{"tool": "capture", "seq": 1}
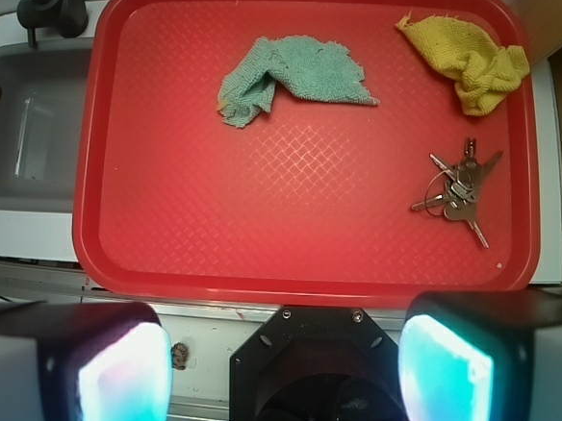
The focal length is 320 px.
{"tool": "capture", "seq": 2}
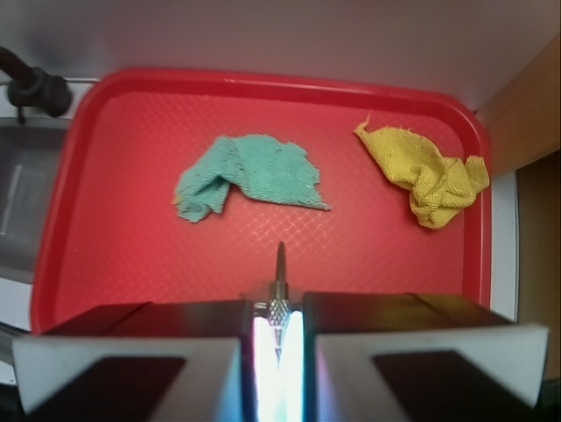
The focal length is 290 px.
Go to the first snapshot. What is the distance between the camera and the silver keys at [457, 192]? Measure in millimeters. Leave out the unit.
282
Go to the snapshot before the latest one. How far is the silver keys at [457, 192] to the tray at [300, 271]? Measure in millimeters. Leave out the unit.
158
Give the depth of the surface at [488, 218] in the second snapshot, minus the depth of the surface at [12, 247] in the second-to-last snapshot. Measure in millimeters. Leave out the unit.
-50
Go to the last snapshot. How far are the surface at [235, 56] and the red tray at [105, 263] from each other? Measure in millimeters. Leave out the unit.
235
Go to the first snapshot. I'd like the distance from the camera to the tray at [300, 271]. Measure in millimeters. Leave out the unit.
283
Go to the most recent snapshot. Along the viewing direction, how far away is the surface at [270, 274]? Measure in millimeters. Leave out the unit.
265
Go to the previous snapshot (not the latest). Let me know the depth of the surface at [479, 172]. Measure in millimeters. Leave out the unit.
285
